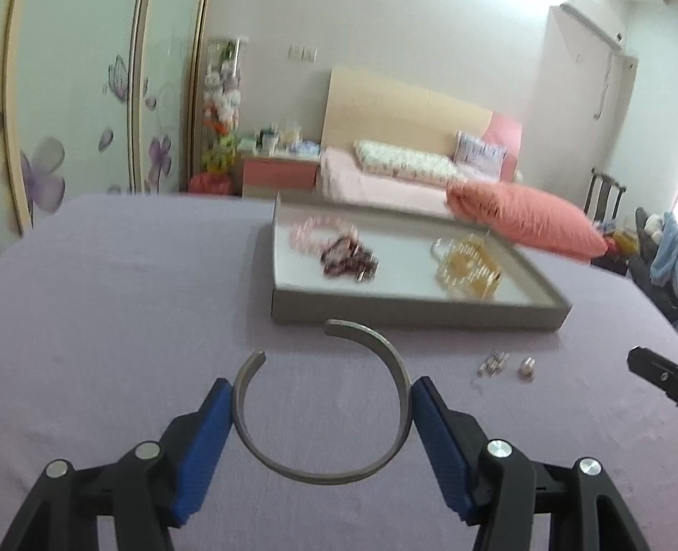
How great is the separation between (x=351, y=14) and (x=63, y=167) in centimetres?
191.9

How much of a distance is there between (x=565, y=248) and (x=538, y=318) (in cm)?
124.2

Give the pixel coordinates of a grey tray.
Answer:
(413, 311)

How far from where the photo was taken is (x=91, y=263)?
0.938 feet

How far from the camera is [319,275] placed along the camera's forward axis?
336 millimetres

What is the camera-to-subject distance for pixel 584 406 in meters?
0.238

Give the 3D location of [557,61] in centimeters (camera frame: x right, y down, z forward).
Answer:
(179.5, -179.4, 188.5)

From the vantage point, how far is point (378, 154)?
1.900 meters

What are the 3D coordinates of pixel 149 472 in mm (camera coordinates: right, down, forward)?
(-43, 44, 57)

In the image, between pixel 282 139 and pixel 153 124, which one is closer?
pixel 153 124

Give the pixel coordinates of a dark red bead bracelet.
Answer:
(347,263)

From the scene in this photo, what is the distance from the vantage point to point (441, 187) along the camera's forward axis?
6.184 ft

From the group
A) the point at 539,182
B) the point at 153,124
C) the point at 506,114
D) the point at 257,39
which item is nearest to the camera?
the point at 153,124

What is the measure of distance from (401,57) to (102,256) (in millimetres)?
2272

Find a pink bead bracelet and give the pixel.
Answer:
(313, 224)

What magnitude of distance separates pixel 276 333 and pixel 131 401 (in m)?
0.123

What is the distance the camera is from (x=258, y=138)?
79.12 inches

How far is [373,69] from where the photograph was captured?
193.8 centimetres

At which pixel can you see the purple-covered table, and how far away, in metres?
(53, 327), 0.204 metres

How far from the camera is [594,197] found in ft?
6.954

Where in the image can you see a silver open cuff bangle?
(320, 471)

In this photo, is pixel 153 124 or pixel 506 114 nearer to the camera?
pixel 153 124
